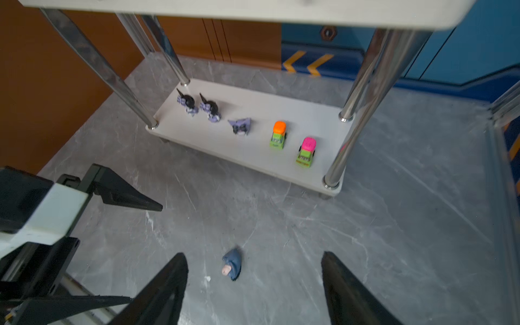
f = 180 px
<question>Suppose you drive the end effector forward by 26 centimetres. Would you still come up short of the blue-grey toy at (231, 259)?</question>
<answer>Nope</answer>
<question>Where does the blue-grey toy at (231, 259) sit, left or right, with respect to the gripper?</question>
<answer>Relative to my fingers, the blue-grey toy at (231, 259) is on my left.</answer>
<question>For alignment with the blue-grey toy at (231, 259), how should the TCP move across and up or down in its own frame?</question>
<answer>To line the gripper up with the blue-grey toy at (231, 259) in its own frame, it should move 4.6 centimetres left and 23.0 centimetres down.</answer>
